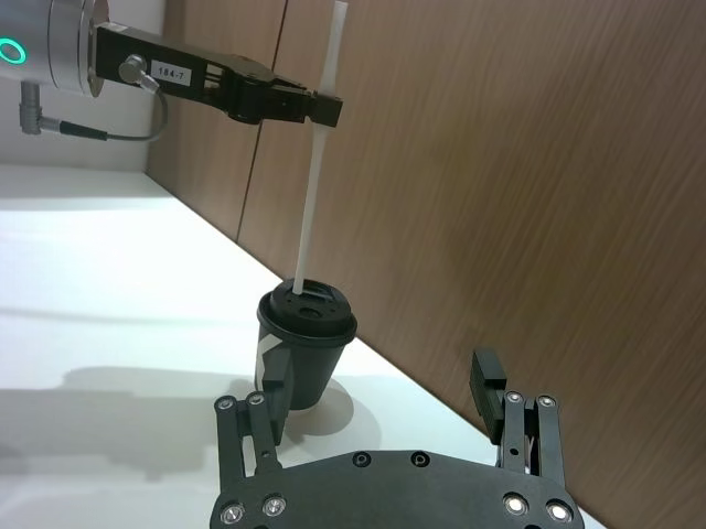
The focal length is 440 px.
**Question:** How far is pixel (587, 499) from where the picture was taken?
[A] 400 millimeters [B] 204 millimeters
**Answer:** [A]

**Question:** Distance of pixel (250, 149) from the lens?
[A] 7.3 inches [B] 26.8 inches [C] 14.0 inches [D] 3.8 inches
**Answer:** [B]

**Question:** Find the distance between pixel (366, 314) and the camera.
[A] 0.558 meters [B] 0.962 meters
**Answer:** [A]

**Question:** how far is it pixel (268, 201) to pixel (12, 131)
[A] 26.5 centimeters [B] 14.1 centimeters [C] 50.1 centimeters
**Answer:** [C]

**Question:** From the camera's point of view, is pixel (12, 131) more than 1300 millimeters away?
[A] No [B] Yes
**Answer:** [A]

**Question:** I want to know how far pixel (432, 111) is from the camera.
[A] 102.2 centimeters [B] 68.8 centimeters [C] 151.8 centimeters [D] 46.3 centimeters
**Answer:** [D]

